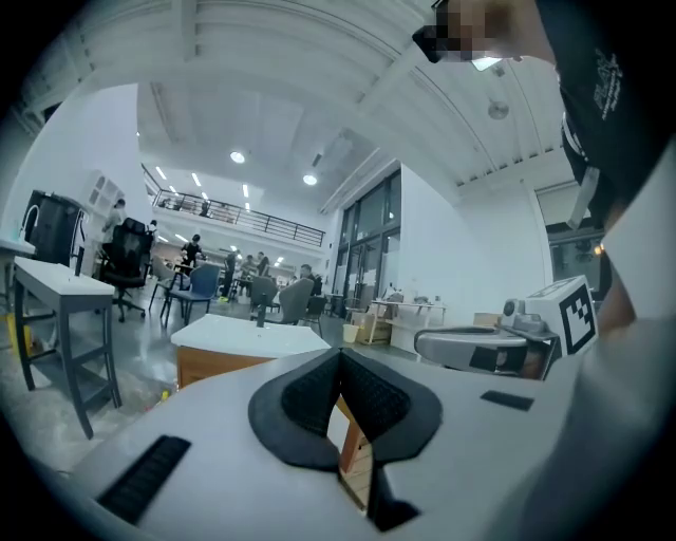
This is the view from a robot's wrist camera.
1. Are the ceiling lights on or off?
They are on.
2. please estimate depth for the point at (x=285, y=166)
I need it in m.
5.26 meters
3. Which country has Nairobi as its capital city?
Nairobi is the capital city of Kenya.
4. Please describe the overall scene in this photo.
A wide fisheye view shows a large, high-ceilinged indoor space with white walls, tables, chairs and several people in the background. A balcony with a railing runs along the far side, and tall dark-framed windows stand to its right. In the foreground are a grey gripper with black padded fingers and, at the right, part of a person in dark clothing.
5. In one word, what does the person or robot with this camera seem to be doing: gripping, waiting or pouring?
Waiting
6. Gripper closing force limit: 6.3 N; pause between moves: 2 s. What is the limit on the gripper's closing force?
The gripper's closing force limit is 6.3 N.
